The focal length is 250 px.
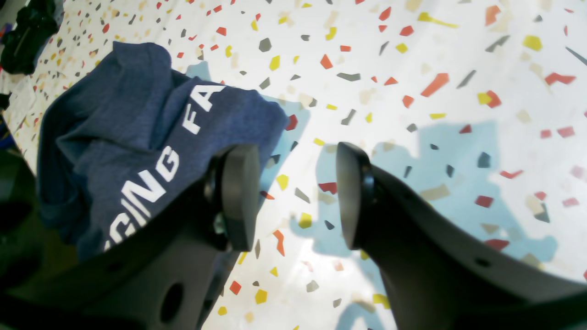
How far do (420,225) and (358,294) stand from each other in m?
0.13

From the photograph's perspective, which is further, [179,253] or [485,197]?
[485,197]

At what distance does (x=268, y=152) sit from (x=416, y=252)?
0.502 feet

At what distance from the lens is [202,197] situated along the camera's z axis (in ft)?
0.27

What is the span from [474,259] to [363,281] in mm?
136

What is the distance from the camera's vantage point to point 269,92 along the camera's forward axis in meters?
0.22

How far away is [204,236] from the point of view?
0.08m

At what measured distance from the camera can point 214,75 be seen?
0.25m

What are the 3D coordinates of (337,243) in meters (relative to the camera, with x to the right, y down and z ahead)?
(0.032, 0.057, 0.184)

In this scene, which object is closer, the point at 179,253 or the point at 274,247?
the point at 179,253

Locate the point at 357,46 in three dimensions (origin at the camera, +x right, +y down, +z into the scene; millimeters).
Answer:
(52, -97, 205)

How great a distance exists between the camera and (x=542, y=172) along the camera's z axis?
6.04 inches

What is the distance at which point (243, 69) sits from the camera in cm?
23.7

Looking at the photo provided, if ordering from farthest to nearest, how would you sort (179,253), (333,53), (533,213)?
(333,53)
(533,213)
(179,253)

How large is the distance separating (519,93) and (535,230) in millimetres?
88

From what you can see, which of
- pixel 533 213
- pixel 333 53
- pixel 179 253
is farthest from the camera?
pixel 333 53

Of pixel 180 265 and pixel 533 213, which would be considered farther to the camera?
pixel 533 213

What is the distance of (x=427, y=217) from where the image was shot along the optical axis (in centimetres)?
6.8

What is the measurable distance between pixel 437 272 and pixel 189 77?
0.27 m

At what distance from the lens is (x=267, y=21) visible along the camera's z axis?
0.24 metres

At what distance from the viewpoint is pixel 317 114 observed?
20.5 cm

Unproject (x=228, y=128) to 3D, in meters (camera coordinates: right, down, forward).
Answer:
(-0.052, -0.029, 0.197)

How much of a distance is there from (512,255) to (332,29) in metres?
0.21
